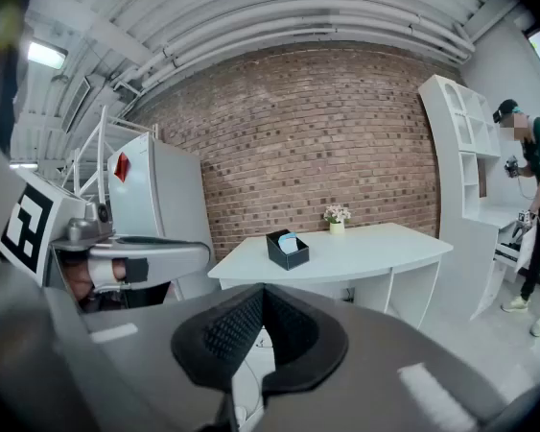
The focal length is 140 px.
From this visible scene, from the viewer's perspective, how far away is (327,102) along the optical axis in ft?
3.065

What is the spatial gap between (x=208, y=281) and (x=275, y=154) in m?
1.152

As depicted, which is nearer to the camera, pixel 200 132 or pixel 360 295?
pixel 360 295

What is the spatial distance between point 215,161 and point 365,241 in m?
1.262

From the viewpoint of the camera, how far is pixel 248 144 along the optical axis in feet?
3.573

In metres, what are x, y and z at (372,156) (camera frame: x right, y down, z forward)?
(0.796, -0.452, 0.948)

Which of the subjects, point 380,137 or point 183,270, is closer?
point 183,270

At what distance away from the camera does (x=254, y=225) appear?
1186mm

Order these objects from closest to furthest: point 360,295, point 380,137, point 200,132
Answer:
point 360,295
point 380,137
point 200,132

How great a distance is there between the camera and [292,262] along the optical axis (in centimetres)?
58.6

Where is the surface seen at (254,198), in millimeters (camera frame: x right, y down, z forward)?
(-123, -143, 1150)

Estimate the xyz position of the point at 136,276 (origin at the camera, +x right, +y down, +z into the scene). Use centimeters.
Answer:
(-10.2, 4.7, 8.3)

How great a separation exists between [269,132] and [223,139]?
0.391 m

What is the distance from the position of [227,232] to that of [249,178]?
511 mm

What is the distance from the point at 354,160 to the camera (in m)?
0.980

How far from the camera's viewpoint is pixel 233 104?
1051 millimetres

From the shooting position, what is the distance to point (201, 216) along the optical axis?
111.3cm

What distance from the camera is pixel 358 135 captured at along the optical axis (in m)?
0.941

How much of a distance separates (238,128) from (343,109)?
0.868m

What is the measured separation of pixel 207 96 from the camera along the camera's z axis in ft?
3.519

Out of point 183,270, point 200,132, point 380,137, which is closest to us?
point 183,270

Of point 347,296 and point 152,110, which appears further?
point 152,110

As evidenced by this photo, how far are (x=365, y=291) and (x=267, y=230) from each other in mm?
827
